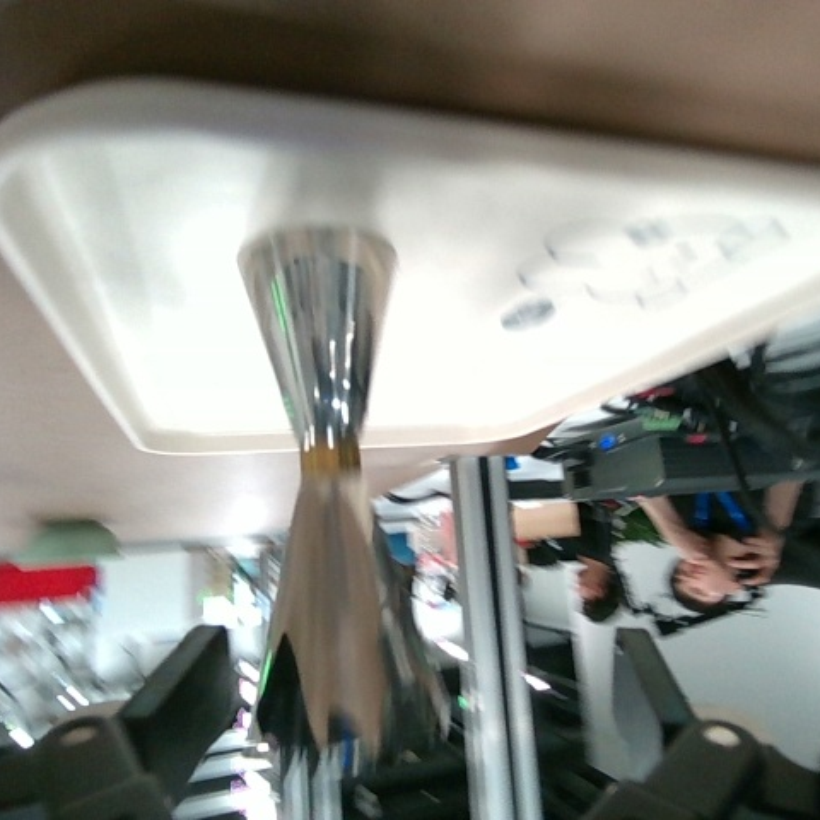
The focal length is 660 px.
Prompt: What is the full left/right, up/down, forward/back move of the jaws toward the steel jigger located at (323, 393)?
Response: Left by 24 mm, then up by 68 mm, then forward by 3 mm

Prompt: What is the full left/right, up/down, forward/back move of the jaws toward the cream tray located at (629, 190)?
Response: Right by 48 mm, then up by 114 mm, then back by 5 mm

